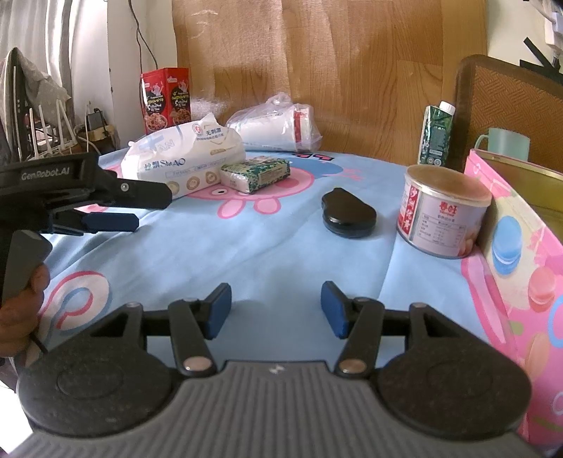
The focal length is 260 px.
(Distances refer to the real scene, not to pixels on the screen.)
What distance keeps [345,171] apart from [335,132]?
0.597 feet

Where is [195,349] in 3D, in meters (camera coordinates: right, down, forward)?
(-0.021, 0.032, 0.061)

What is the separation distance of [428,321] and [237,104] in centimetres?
62.7

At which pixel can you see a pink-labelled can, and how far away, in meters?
(442, 218), 0.174 meters

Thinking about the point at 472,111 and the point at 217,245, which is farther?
the point at 472,111

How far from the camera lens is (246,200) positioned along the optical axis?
284 millimetres

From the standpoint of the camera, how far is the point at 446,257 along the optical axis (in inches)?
7.21

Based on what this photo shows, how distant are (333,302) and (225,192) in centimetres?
22.8

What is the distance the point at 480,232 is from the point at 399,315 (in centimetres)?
18.0

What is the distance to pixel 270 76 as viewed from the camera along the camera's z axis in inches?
20.28

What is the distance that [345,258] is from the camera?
0.194 metres

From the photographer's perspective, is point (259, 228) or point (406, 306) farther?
point (259, 228)

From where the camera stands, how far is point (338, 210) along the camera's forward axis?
0.234 m

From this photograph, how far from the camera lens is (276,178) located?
323 millimetres

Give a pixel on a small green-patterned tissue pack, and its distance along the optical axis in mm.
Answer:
(255, 173), 299 mm

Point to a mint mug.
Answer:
(507, 143)

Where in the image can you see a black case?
(348, 213)

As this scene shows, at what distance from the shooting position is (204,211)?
0.873ft

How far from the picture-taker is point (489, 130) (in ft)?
0.969

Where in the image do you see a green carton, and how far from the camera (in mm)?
(436, 136), 344 mm

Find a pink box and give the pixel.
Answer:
(517, 247)

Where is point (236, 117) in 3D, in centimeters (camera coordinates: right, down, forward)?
(-7.3, -20.6, 46.3)
